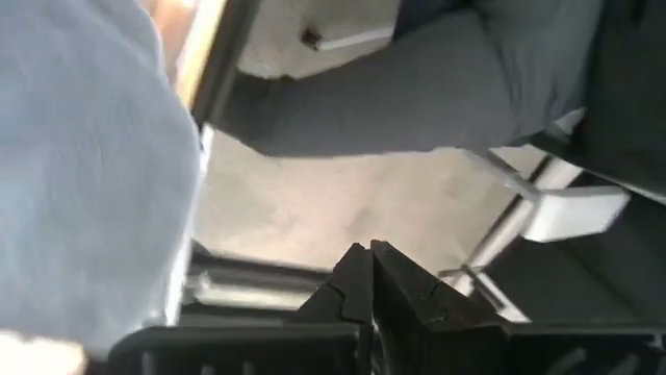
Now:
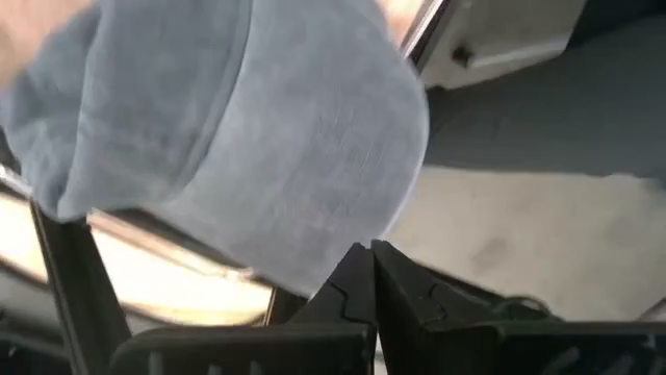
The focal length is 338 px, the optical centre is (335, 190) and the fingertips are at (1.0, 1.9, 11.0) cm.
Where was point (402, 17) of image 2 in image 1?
[171, 12]
